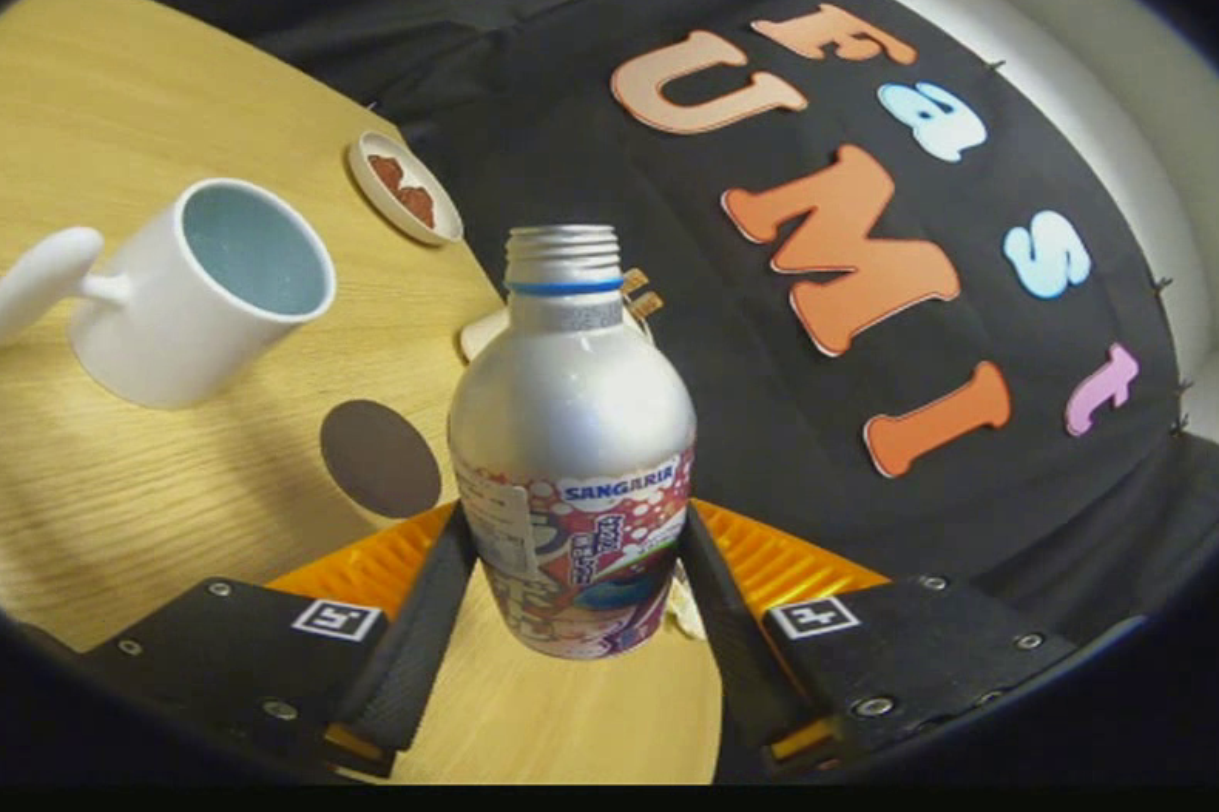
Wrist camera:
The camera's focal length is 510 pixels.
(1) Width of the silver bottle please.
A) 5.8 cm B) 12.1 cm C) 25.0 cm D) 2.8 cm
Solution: A
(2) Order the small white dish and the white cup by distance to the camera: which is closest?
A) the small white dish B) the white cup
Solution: B
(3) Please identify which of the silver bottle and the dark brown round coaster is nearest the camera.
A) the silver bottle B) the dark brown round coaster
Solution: A
